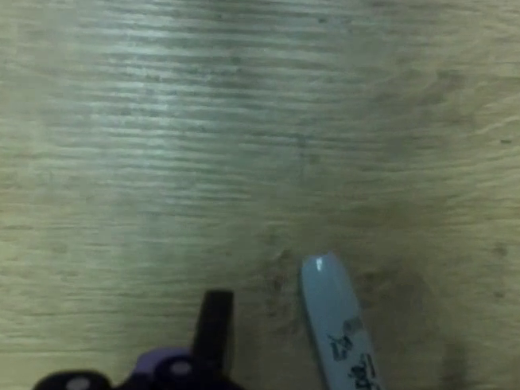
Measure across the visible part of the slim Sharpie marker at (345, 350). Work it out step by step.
True span ≈ 2.1 cm
Opposite edges: (317, 359), (371, 343)
Span in the image = √((371 - 317)² + (359 - 343)²) = 56 px
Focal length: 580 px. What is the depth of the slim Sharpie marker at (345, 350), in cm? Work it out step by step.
Distance from the camera = focal length × true span / span in the image = 580 × 2.1 / 56 = 21.8 cm
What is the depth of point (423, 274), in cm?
23.5
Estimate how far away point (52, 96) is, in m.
0.219
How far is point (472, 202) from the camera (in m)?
0.235
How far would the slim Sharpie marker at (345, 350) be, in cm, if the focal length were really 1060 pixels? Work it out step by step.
Distance from the camera = focal length × true span / span in the image = 1060 × 2.1 / 56 = 39.8 cm
